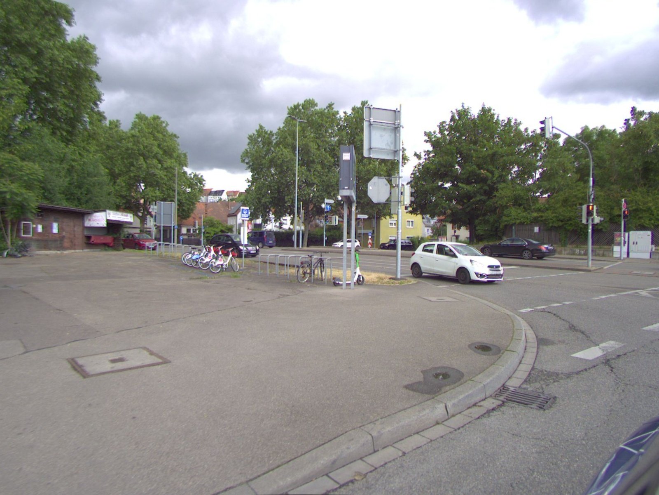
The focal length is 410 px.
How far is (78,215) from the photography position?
88.0 ft

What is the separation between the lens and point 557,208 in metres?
33.9

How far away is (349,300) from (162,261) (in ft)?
50.2

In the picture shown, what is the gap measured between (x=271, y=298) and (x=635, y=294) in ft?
34.6

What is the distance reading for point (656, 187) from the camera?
31.4m

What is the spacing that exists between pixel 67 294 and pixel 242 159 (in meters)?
52.0

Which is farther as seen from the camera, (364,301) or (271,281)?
(271,281)

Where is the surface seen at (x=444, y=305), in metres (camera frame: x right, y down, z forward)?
(2.62, 1.27, 9.55)

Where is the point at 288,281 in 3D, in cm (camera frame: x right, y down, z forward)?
(-141, 114, 1403)

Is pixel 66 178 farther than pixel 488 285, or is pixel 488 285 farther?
pixel 66 178

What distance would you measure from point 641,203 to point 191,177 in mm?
56625

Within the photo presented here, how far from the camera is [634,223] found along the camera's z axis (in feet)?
99.1

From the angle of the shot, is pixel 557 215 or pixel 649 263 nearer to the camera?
pixel 649 263

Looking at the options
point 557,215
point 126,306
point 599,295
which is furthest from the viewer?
point 557,215

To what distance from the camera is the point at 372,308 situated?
8971 millimetres

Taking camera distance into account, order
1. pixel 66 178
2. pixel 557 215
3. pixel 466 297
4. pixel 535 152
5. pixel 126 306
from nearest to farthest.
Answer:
pixel 126 306 < pixel 466 297 < pixel 66 178 < pixel 557 215 < pixel 535 152

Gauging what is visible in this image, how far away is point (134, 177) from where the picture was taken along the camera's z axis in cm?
5607

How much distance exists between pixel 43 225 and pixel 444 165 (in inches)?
1406

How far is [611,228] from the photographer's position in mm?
31631

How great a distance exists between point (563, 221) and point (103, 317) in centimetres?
3427

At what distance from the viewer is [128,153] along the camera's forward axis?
55.0m

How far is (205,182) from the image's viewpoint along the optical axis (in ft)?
219

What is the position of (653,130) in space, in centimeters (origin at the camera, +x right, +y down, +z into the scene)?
(2245, -781, 2982)
